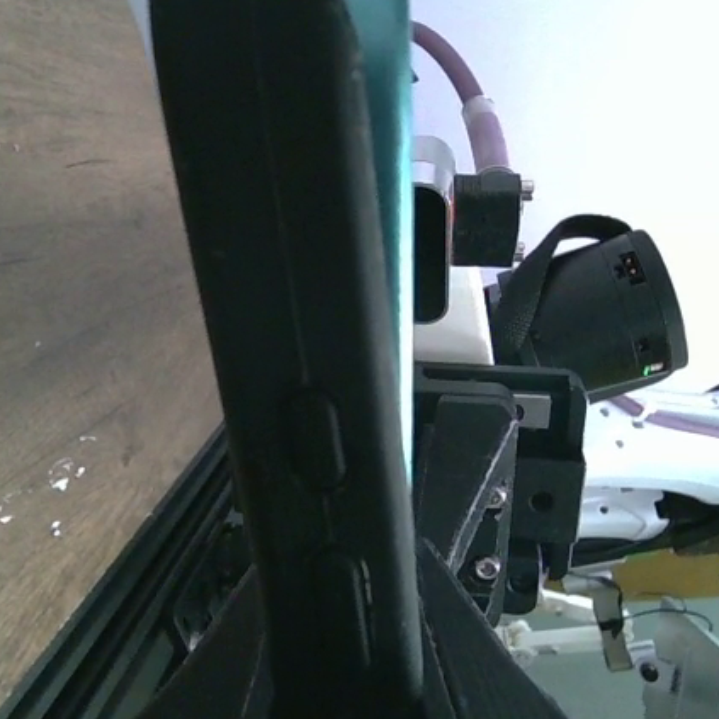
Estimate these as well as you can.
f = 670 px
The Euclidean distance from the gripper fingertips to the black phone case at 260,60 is 75 mm.
